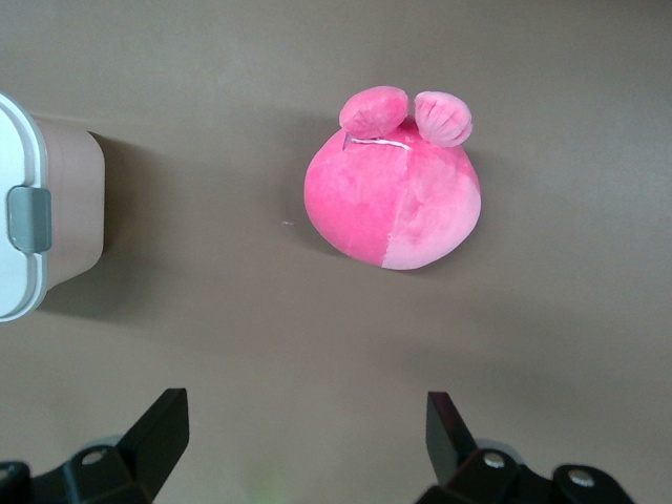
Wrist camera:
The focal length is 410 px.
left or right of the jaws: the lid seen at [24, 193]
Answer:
left
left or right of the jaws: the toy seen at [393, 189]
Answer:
right
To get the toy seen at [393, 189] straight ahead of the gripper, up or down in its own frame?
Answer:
up
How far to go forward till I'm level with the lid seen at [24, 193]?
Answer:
23.1 cm
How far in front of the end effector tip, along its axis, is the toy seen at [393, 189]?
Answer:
22.2 cm
